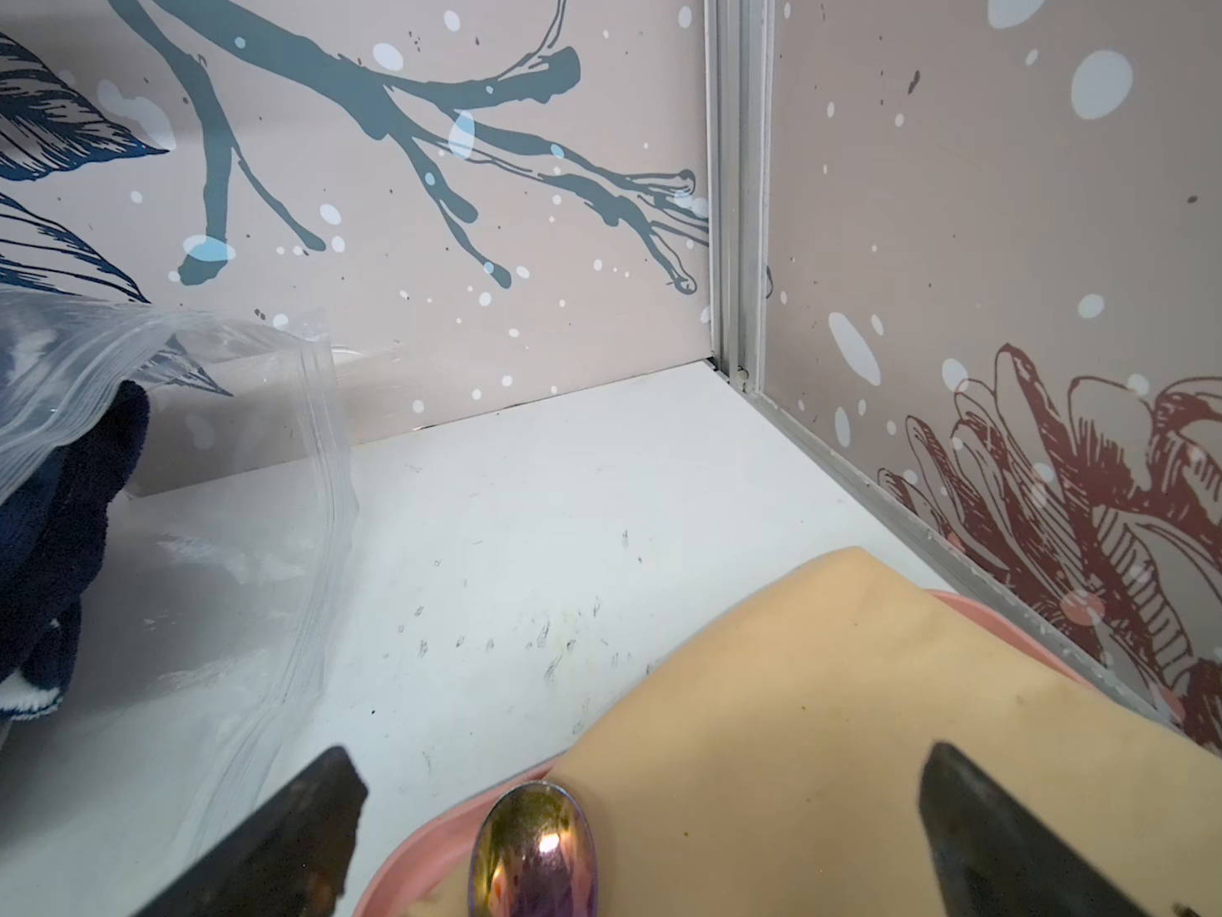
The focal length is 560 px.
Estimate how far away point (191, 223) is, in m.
0.401
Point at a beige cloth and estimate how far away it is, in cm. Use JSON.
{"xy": [868, 738], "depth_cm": 20.2}
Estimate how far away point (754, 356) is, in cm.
53.7
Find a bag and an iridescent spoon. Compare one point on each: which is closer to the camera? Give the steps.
Bag: at (263, 478), depth ≈ 41.4 cm
Iridescent spoon: at (534, 866), depth ≈ 17.3 cm
Depths: 17.3 < 41.4
Closer to the camera: iridescent spoon
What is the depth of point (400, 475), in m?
0.403
